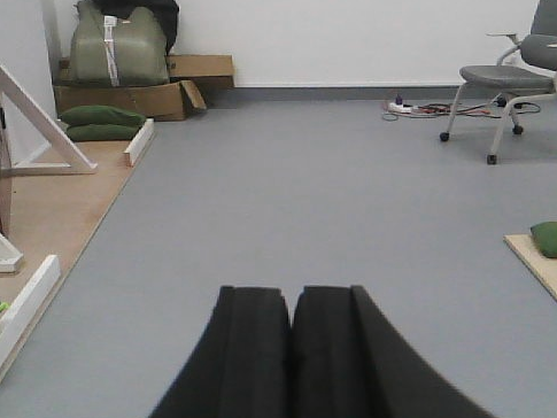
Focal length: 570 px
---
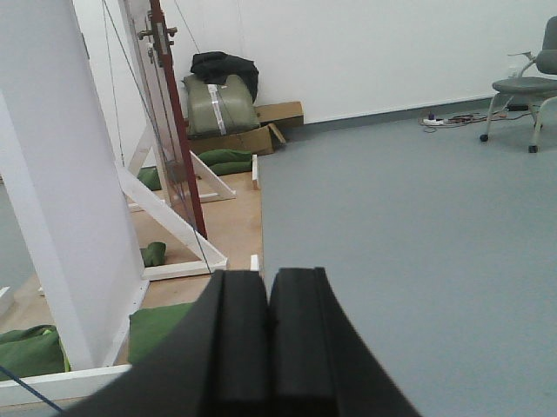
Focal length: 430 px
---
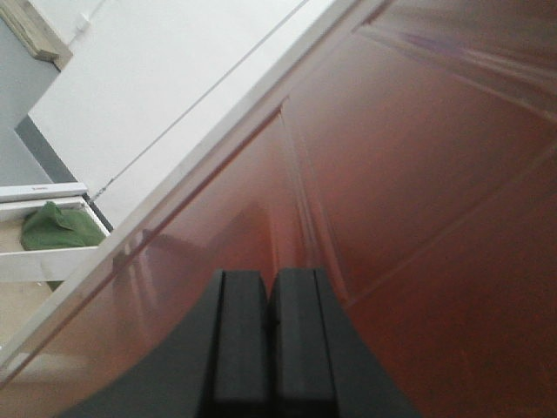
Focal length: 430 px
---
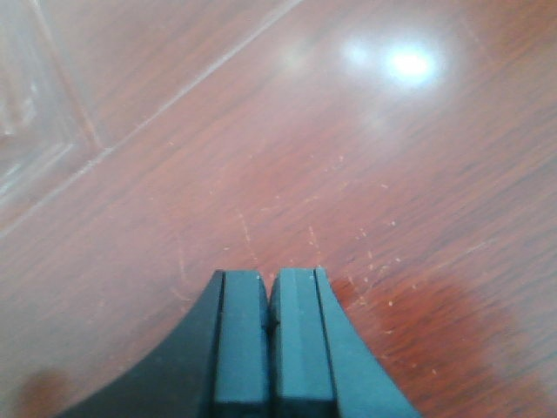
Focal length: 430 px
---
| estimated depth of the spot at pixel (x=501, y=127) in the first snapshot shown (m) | 2.87 |
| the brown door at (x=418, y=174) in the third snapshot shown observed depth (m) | 0.16 |
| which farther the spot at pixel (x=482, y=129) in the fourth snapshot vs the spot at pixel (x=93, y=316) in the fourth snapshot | spot at pixel (x=93, y=316) in the fourth snapshot |
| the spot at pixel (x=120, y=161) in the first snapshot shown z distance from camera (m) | 2.94 |
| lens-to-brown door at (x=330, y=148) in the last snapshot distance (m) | 0.17 |
